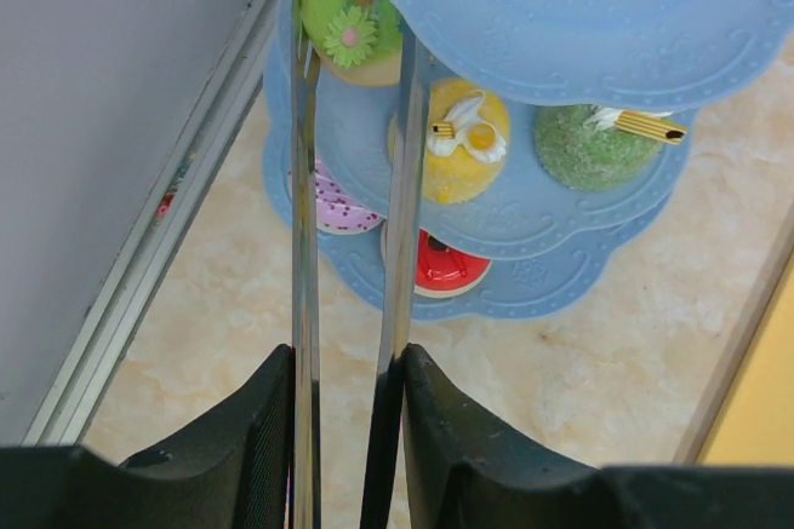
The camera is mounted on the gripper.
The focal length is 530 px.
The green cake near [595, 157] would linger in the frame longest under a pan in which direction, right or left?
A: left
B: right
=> B
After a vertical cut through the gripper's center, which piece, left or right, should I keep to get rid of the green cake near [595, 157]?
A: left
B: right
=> A
